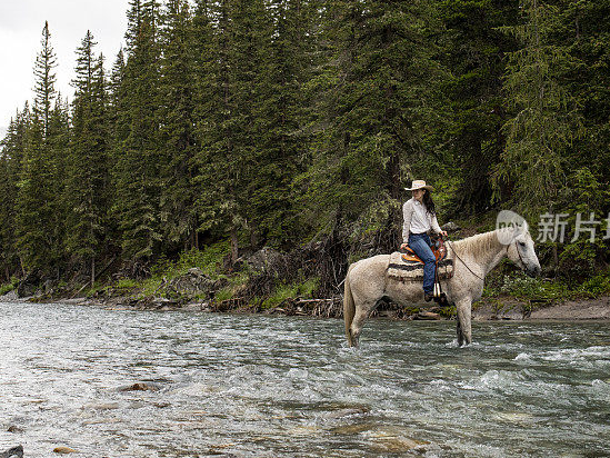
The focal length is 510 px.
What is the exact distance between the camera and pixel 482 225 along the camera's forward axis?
27.6 metres

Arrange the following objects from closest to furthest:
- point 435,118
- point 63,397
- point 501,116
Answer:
point 63,397 → point 435,118 → point 501,116

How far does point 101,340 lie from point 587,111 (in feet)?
72.7

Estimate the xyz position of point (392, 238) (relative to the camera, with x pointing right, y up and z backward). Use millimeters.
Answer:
(3750, -401, -22011)

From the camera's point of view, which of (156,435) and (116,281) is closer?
(156,435)

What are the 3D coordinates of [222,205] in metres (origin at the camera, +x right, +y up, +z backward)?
(-5.63, 1.64, -35.01)

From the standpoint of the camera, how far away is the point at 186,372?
9408 millimetres

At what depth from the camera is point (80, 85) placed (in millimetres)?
58053

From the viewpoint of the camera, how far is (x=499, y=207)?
88.4 feet

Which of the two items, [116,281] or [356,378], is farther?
[116,281]

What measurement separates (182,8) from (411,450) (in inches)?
2078

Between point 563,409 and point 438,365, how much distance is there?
3.22 m

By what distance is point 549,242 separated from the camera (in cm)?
2192

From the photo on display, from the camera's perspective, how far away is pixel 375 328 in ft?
55.8

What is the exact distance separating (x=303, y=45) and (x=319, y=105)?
14.3 m

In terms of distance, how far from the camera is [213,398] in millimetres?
7233

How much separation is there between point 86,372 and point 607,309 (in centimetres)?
1740

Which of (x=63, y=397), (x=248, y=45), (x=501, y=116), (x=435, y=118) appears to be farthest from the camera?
(x=248, y=45)

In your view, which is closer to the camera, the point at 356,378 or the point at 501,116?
the point at 356,378

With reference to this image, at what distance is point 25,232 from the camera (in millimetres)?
60066

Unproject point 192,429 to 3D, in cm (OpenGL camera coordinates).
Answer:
(-125, -224, -571)

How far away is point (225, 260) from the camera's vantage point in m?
37.4

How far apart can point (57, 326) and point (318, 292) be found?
38.1 feet
